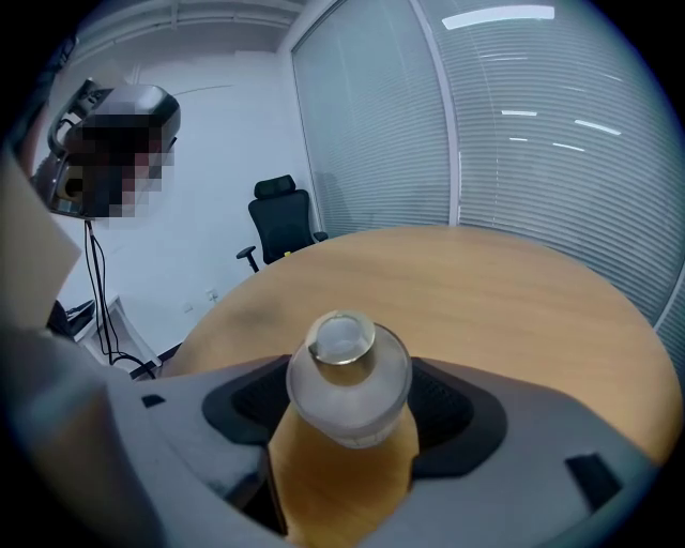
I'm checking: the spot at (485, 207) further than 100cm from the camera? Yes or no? no
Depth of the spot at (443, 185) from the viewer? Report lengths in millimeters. around 590mm
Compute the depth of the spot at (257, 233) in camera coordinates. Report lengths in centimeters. around 132.4cm
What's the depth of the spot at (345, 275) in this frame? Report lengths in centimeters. around 33.1cm
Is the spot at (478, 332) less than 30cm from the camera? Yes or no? yes
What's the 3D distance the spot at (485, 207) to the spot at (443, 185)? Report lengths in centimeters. around 20.1cm
